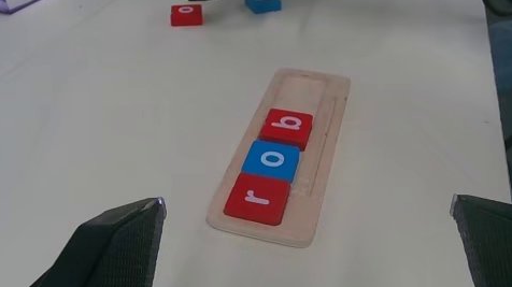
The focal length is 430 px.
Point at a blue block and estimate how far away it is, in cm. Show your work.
Location: (262, 3)
Edge pixels: (246, 5), (280, 0)
Apparent size = √((280 − 246)² + (5 − 0)²) = 34 px
Real size ≈ 3.1 cm
Depth = focal length × real size ÷ apparent size = 430 × 3.1 ÷ 34 = 39.2 cm
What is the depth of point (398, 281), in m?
0.19
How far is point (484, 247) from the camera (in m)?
0.09
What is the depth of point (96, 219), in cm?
8.2
